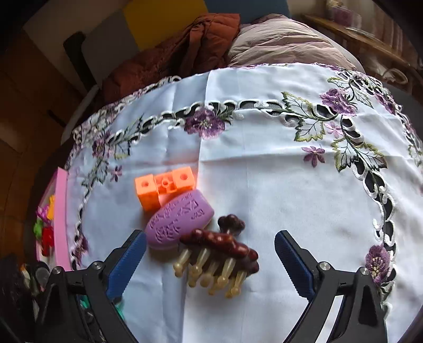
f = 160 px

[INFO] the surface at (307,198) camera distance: 5 inches
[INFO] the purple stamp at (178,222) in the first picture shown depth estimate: 5 inches
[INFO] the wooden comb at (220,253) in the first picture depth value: 4 inches
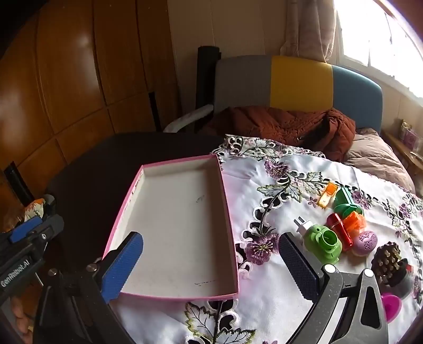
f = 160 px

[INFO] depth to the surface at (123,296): 6 inches
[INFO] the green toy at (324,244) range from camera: 6 inches
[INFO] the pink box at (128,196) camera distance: 12 inches
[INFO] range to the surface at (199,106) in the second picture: 44 inches
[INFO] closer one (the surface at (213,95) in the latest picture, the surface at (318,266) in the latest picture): the surface at (318,266) in the latest picture
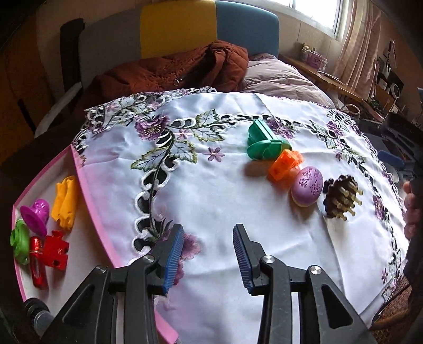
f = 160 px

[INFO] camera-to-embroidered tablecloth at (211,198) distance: 7 inches
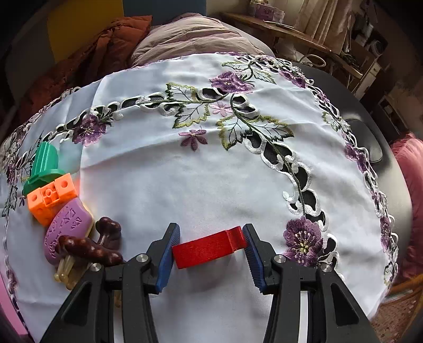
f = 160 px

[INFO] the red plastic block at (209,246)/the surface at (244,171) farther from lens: the surface at (244,171)
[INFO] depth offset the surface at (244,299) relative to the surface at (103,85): -3 inches
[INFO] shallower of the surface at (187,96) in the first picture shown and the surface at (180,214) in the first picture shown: the surface at (180,214) in the first picture shown
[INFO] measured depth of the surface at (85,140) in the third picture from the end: 28 inches
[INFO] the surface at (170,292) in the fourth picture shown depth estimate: 4 inches
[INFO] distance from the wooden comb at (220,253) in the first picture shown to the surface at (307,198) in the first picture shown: 4 inches
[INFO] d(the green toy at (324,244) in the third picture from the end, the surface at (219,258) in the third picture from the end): 6 inches
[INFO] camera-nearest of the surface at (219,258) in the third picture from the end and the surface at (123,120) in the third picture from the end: the surface at (219,258) in the third picture from the end
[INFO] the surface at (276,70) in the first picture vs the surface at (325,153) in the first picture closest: the surface at (325,153) in the first picture
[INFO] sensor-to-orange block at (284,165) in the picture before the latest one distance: 7 inches
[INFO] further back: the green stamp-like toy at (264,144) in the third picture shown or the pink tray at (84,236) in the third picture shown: the green stamp-like toy
